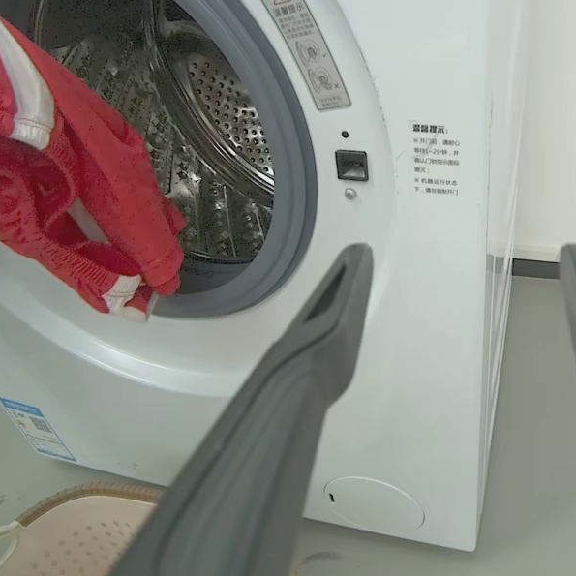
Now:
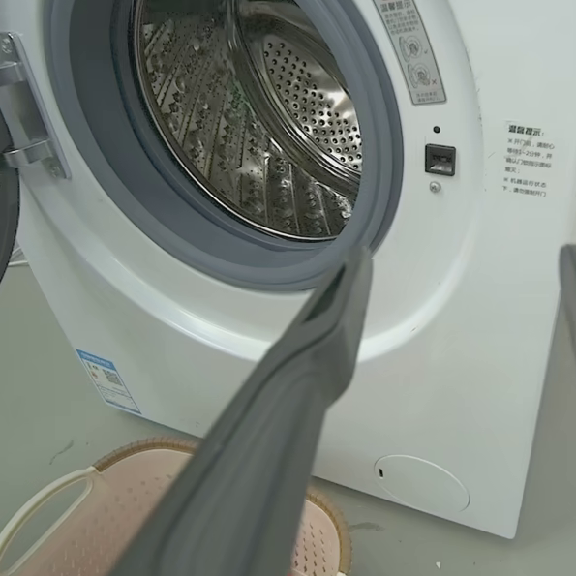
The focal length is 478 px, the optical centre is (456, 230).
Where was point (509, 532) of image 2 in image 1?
[469, 545]
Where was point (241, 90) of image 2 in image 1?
[167, 113]
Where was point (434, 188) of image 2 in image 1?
[349, 195]
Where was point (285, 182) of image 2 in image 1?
[219, 205]
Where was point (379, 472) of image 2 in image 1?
[330, 498]
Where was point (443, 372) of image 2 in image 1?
[381, 385]
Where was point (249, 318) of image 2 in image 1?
[178, 348]
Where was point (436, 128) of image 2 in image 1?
[344, 133]
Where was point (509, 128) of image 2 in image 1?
[413, 127]
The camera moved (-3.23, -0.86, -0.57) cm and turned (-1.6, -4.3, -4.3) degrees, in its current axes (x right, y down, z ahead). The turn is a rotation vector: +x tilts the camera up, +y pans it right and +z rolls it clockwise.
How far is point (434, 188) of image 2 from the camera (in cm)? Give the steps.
Match in image 1: (349, 195)
Lens distortion: small
Corrected for the turn = (349, 195) rotated by (1.6, 4.3, 4.3) degrees = (389, 176)
Disparity in x = 389 - 434 = -45 px
Pixels from centre = 389 - 456 = -67 px
Depth = (focal length × move right - pixels from centre × move ahead) / disparity = (478 × (-3.23) - (-67) × (-0.57)) / (-45) = (-1543.94 - 38.19) / (-45) = -1582.13 / (-45) = 35.2 cm
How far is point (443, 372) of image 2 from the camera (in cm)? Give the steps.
Match in image 1: (381, 385)
Lens distortion: small
Corrected for the turn = (381, 385) rotated by (1.6, 4.3, 4.3) degrees = (407, 364)
Disparity in x = 407 - 443 = -36 px
Pixels from centre = 407 - 456 = -49 px
Depth = (focal length × move right - pixels from centre × move ahead) / disparity = (478 × (-3.23) - (-49) × (-0.57)) / (-36) = (-1543.94 - 27.93) / (-36) = -1571.87 / (-36) = 43.7 cm
